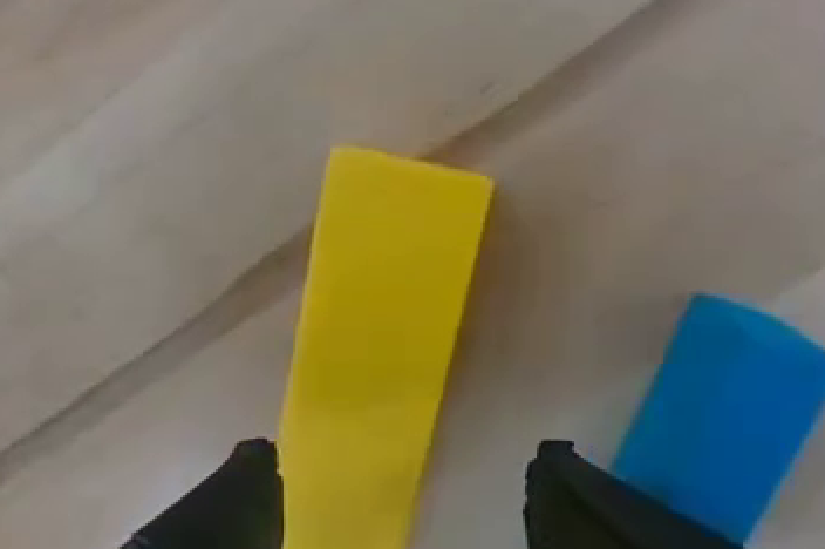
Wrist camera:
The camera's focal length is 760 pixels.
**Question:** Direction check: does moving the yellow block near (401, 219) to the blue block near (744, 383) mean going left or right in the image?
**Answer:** Right.

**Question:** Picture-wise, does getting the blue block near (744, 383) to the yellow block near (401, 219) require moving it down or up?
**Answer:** Up.

